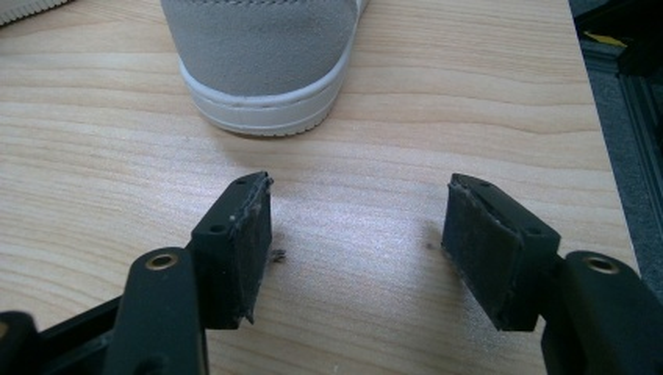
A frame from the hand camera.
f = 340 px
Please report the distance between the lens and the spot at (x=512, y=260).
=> about 65 mm
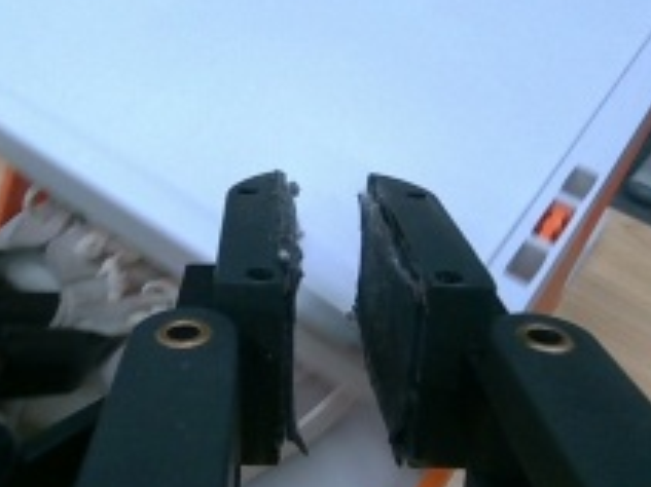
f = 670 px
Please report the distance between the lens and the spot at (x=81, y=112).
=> about 158 mm
